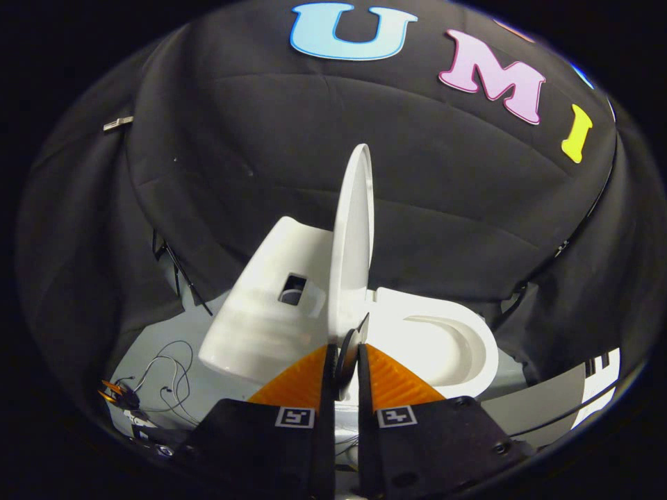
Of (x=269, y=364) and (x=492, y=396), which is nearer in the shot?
(x=269, y=364)

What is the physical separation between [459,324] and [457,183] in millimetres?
466

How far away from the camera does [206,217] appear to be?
2.720 feet

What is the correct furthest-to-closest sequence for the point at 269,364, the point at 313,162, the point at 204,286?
1. the point at 204,286
2. the point at 313,162
3. the point at 269,364

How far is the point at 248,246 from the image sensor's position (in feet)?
2.97

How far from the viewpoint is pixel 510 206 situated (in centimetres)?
55.9

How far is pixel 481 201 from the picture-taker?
571 mm

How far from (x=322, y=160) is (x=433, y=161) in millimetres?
304

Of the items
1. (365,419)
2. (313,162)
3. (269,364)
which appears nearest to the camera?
(365,419)

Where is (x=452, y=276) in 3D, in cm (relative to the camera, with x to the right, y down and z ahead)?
(49.6, 12.7, 83.5)

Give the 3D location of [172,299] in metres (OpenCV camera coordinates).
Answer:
(-0.935, 0.316, 1.007)

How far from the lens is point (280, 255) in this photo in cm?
37.8

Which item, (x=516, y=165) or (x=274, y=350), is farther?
(x=516, y=165)

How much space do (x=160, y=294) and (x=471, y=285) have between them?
1.62 meters

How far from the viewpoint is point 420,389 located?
0.08 m

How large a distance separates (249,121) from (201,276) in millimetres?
959

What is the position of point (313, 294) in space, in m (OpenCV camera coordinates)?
(-0.031, 0.077, 0.336)

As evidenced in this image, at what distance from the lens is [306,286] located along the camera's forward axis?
344 millimetres

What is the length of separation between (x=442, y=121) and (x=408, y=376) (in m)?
0.60

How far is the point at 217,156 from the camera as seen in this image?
2.023ft

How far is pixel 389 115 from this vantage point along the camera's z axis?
444 mm

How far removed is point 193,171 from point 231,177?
18.9 cm
